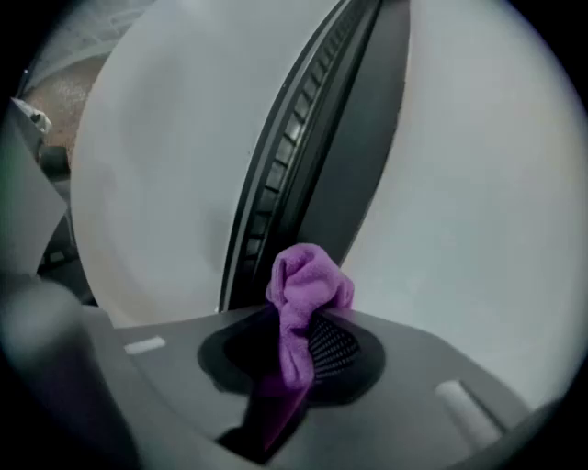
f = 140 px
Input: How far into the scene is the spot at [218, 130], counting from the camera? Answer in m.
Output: 0.136 m
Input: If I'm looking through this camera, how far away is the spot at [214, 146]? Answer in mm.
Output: 143 mm
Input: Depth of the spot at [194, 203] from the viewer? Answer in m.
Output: 0.162 m
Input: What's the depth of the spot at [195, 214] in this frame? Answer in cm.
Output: 16.7 cm
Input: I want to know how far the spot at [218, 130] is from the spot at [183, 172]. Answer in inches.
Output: 2.7 in
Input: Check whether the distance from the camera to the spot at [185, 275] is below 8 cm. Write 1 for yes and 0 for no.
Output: 0
